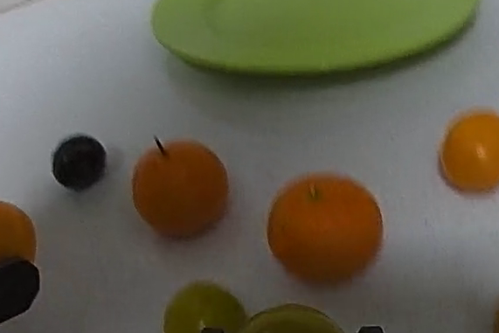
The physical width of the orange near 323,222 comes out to 0.040 m.
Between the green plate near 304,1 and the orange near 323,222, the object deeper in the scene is the green plate.
